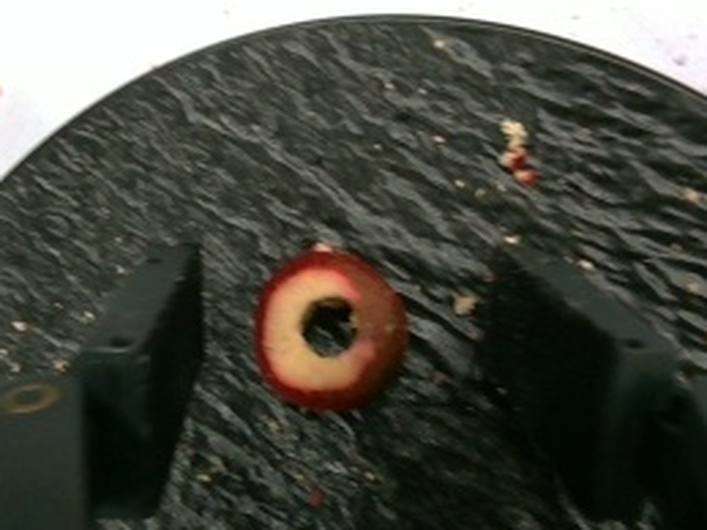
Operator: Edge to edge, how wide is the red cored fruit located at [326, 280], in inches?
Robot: Around 1.1in
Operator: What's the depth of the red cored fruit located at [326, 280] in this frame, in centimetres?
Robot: Around 10.7cm
